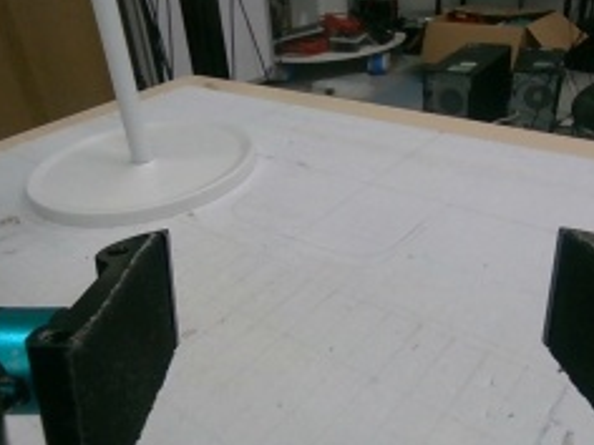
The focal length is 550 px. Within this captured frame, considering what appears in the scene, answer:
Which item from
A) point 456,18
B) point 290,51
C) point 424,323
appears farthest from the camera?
point 290,51

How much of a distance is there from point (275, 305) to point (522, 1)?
3383 mm

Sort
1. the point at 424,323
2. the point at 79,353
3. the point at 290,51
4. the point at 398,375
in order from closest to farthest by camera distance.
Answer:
the point at 79,353, the point at 398,375, the point at 424,323, the point at 290,51

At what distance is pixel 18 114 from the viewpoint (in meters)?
1.751

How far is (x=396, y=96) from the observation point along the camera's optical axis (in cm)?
270.8

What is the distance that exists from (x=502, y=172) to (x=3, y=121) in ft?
5.532

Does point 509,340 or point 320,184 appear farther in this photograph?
point 320,184

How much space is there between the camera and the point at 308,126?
58.4 centimetres

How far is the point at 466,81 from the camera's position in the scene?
5.585 feet

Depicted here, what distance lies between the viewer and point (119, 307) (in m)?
0.080

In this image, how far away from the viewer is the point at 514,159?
1.543 feet

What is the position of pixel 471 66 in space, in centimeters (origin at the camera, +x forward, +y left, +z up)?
(175.4, -55.9, 49.7)

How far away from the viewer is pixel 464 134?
20.78 inches

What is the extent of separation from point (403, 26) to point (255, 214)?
3263 mm

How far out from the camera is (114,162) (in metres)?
0.521

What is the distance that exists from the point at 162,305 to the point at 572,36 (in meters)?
2.926

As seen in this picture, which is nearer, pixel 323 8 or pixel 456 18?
pixel 456 18

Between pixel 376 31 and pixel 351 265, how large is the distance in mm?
3117

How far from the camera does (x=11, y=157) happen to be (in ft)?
1.936

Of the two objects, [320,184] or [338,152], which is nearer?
[320,184]

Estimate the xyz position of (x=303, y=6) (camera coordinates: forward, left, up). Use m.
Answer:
(3.269, -0.038, 1.274)

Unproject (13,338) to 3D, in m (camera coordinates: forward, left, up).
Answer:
(0.073, 0.038, -0.016)

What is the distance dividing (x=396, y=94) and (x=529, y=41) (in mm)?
639
